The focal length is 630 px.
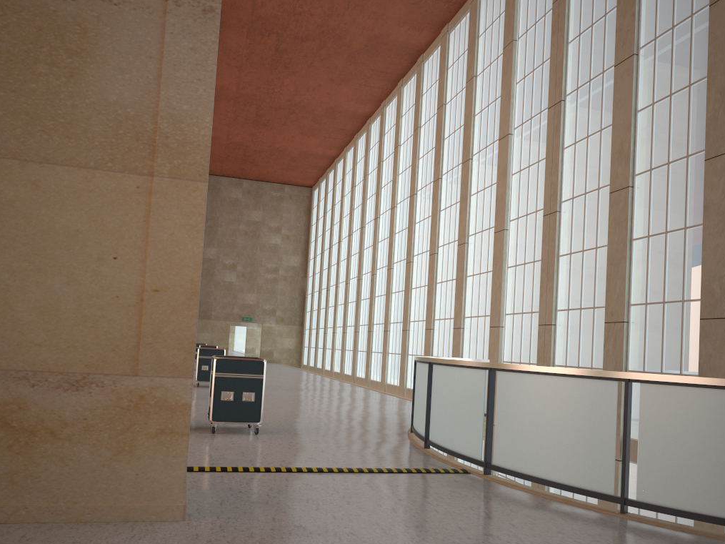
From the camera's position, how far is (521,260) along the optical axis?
2179 centimetres

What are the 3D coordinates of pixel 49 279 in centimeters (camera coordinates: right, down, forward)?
(-311, 8, 629)

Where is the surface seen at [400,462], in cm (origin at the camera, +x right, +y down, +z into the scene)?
(63, 319, 1040)

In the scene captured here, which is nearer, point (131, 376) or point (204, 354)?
point (131, 376)

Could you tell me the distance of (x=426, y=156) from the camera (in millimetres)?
32023

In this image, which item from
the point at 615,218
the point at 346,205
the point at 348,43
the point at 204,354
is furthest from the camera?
the point at 346,205

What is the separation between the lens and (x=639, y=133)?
16.6 m

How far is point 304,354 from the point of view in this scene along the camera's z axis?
60.0 m

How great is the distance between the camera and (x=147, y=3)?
6.83m

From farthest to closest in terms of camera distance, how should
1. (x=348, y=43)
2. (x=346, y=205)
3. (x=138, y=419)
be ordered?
1. (x=346, y=205)
2. (x=348, y=43)
3. (x=138, y=419)

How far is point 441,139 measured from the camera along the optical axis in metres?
29.9

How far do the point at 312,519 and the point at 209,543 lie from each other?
1.34 m

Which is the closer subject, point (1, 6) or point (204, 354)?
point (1, 6)

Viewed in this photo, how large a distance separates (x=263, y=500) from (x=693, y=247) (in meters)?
11.5

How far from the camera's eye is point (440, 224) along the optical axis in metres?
29.3

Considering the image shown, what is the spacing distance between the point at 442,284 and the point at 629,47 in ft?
44.2

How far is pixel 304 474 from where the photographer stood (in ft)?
29.5

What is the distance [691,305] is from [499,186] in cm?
1047

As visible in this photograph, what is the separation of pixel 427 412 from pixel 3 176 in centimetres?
832

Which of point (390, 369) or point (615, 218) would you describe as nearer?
point (615, 218)

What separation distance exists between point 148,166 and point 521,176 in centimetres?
1767

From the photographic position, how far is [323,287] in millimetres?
54192

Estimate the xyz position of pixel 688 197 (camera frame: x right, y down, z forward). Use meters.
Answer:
(7.48, -1.70, 14.65)
